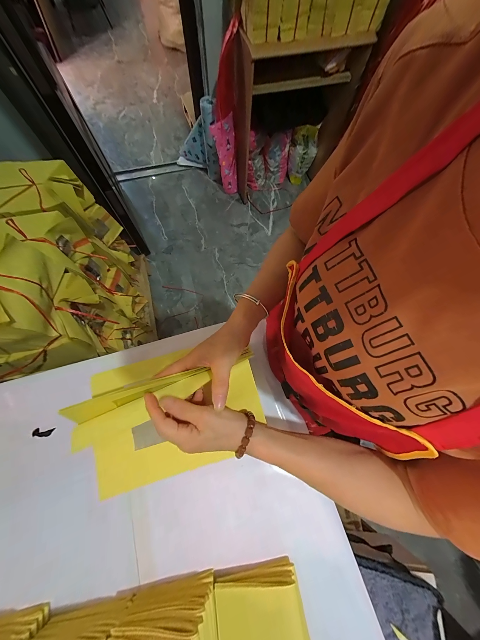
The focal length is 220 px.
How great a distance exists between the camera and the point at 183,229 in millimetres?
1697

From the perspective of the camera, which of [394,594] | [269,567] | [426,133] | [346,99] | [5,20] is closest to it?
[426,133]

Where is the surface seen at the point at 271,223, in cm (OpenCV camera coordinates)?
(24.2, -75.2, 171.5)

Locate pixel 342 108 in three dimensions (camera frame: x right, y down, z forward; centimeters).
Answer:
(64.6, -132.4, 138.7)

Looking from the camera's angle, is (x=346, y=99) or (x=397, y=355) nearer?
(x=397, y=355)

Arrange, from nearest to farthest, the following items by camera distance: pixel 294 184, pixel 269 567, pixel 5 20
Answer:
pixel 269 567, pixel 5 20, pixel 294 184

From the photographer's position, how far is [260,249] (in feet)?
5.302

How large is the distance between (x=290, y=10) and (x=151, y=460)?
1.682 m

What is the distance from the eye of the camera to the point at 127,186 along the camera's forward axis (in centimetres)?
181.7

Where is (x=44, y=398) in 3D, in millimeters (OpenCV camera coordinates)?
(-362, 145, 410)

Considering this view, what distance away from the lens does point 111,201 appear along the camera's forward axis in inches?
44.94

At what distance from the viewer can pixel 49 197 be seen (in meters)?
0.744

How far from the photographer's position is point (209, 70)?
4.675 ft

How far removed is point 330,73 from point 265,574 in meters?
1.967

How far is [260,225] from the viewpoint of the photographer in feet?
5.640

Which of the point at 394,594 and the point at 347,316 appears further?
the point at 394,594

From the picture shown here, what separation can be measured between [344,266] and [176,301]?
1.387 metres

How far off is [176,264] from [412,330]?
62.27 inches

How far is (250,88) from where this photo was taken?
43.68 inches

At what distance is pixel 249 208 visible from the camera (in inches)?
68.84

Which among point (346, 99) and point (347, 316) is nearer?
point (347, 316)

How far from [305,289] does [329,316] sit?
36 mm

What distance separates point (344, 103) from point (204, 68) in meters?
0.948
